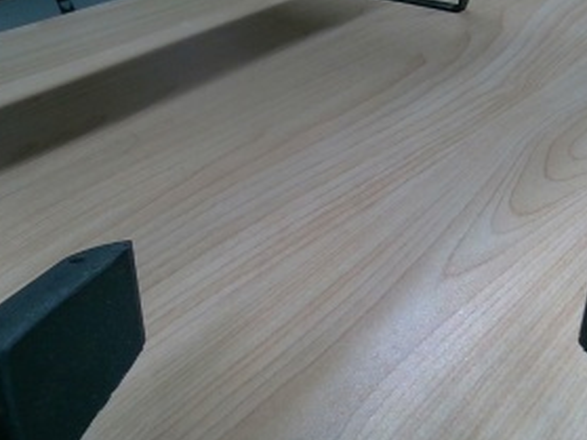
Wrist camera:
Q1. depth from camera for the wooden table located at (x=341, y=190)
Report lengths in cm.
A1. approximately 11.9 cm

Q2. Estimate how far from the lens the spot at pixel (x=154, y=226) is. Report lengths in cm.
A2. approximately 11.6 cm

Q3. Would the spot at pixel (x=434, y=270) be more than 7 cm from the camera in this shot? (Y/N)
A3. Y

